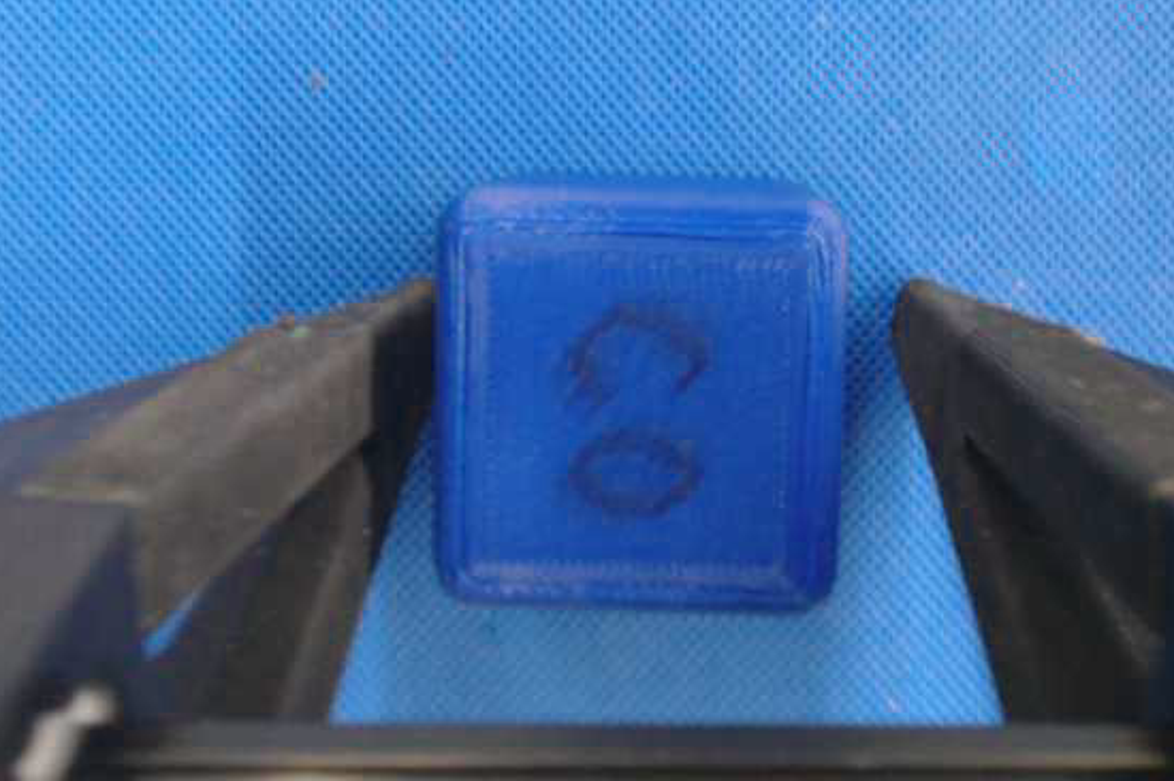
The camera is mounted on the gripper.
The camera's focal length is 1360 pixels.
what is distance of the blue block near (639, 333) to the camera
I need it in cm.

13.4 cm

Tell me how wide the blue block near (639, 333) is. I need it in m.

0.040 m

